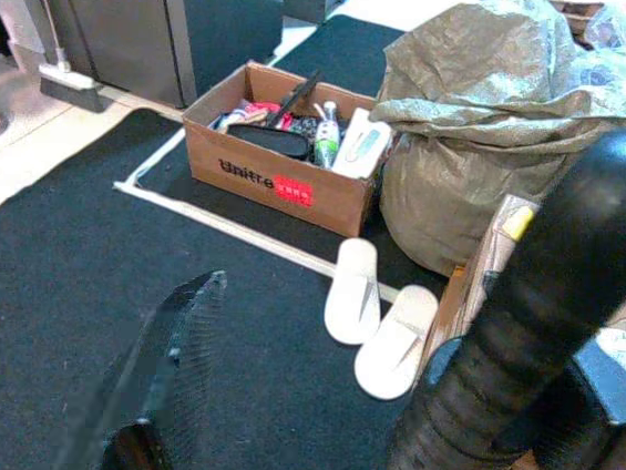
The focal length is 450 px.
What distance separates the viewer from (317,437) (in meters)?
0.745

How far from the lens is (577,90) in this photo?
2.230 ft

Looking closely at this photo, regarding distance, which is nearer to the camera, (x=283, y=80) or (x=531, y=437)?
(x=531, y=437)

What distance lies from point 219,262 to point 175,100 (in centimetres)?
61.6

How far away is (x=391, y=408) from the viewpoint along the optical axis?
0.780m

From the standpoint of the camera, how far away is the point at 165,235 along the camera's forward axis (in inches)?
39.58

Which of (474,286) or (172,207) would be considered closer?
(474,286)

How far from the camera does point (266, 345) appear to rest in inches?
33.19

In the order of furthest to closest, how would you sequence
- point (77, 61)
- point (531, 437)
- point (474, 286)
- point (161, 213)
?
point (77, 61)
point (161, 213)
point (474, 286)
point (531, 437)

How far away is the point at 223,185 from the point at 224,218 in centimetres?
9.4

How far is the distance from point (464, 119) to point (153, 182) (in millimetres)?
746

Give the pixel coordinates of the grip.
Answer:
(515, 333)

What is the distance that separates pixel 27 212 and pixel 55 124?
1.168 ft

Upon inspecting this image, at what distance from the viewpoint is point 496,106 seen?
2.453ft

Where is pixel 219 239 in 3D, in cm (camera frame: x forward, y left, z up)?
(100.4, 20.5, -1.1)

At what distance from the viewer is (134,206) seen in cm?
105.8

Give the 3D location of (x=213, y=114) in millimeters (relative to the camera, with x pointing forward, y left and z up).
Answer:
(1126, 248, 301)

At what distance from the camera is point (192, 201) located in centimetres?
108.0
